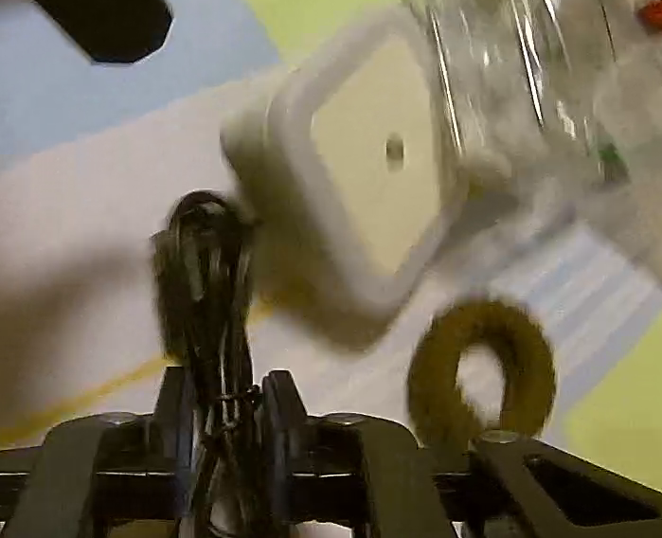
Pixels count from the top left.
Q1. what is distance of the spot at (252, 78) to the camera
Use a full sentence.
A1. Along the camera's viewing axis, the spot at (252, 78) is 213 millimeters out.

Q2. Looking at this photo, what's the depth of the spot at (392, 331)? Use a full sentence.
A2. In this image, the depth of the spot at (392, 331) is roughly 190 millimeters.

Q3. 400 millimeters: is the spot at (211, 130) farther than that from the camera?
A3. no

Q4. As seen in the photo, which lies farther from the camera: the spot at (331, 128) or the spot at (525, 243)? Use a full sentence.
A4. Seen from the camera, of the spot at (331, 128) and the spot at (525, 243) the further one is the spot at (525, 243).

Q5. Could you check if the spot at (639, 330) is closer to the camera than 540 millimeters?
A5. yes

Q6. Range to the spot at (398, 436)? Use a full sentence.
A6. The range from the camera to the spot at (398, 436) is 95 millimeters.

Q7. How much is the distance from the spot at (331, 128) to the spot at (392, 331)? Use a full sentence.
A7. In the real scene, the spot at (331, 128) and the spot at (392, 331) are separated by 60 millimeters, point to point.

